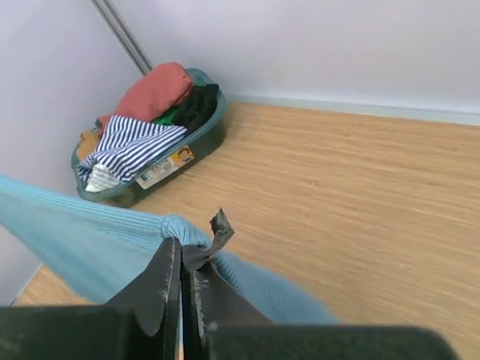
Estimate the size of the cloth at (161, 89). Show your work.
Actual size ≈ 16.0 cm
Endpoints: (126, 116), (185, 71)
Apparent size = √((185 − 126)² + (116 − 71)²) = 74 px
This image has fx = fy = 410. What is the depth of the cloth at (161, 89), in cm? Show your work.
Distance from the camera = focal length × actual size ÷ apparent size = 410 × 16.0 ÷ 74 = 88.6 cm
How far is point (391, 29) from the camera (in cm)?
59.2
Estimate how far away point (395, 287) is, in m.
0.54
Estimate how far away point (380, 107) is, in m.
0.72
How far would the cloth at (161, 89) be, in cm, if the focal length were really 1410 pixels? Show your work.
Distance from the camera = focal length × actual size ÷ apparent size = 1410 × 16.0 ÷ 74 = 304.9 cm
